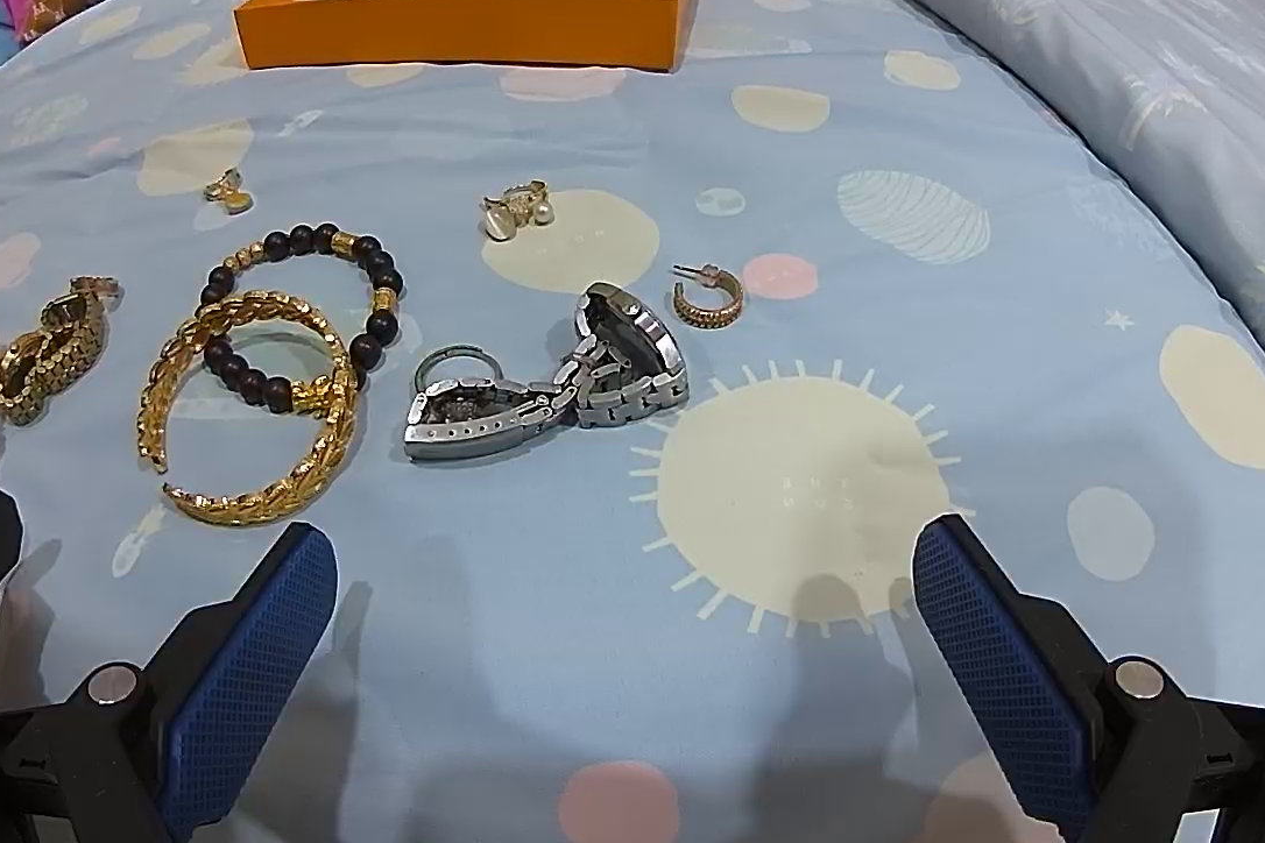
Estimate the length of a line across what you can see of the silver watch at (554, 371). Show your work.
True size ≈ 5.9 cm
Edge pixels: (406, 421), (671, 333)
Apparent size = √((671 - 406)² + (421 - 333)²) = 279 px
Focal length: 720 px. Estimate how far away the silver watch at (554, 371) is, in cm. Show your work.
Distance from the camera = focal length × true size / apparent size = 720 × 5.9 / 279 = 15.2 cm
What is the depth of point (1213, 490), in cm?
13.5
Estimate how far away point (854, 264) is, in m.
0.192
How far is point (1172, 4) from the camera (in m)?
0.330
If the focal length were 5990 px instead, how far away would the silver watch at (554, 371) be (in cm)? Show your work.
Distance from the camera = focal length × true size / apparent size = 5990 × 5.9 / 279 = 126.7 cm
